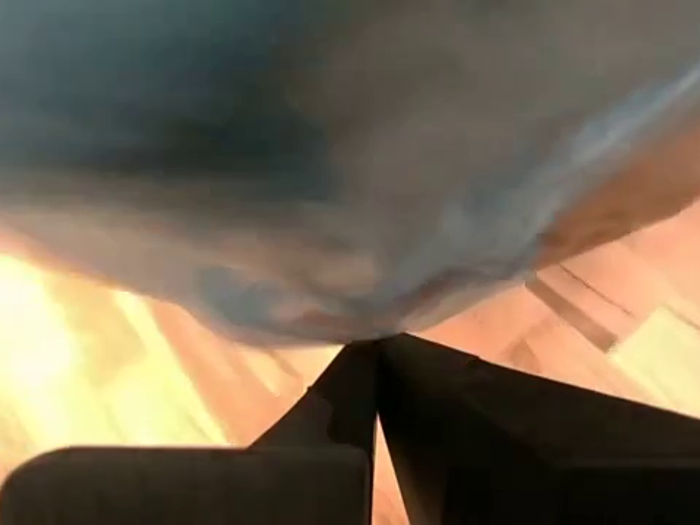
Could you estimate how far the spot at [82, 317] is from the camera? around 30 centimeters
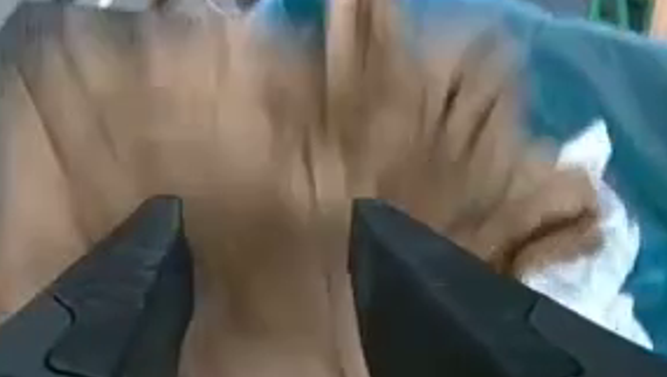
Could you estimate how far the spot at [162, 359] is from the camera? around 8 centimeters
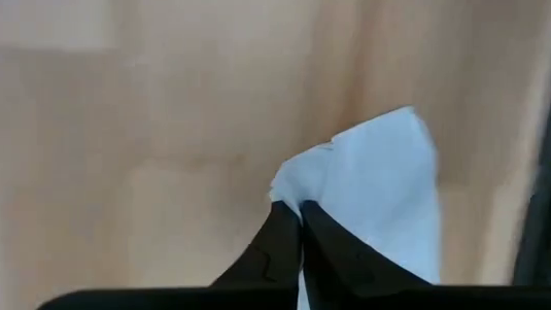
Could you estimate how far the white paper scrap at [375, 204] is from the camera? around 11 centimeters
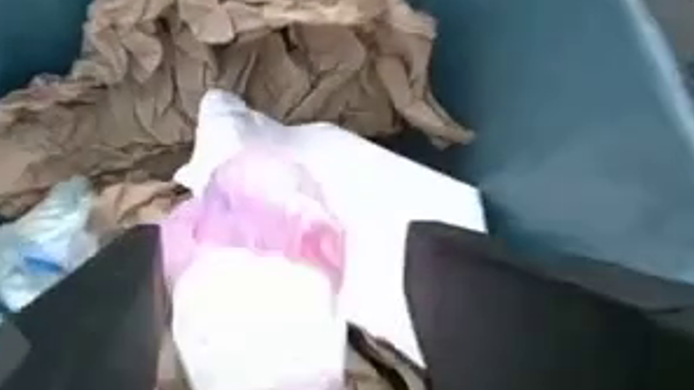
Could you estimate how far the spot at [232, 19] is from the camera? around 19 centimeters
